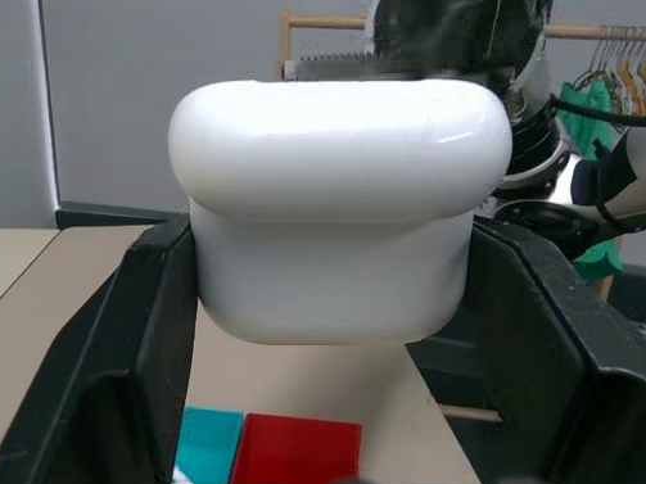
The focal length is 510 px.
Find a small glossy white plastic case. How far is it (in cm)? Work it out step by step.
Position in the image: (339, 222)
Edges: (191, 213), (473, 211)
Size in pixels = sqrt((473 - 191)**2 + (213 - 211)**2) = 282 px
True size ~ 4.6 cm
Depth = focal length * true size / size in pixels = 510 * 4.6 / 282 = 8.3 cm
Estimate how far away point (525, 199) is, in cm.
34.3
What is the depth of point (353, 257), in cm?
8.7
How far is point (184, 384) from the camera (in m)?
0.081
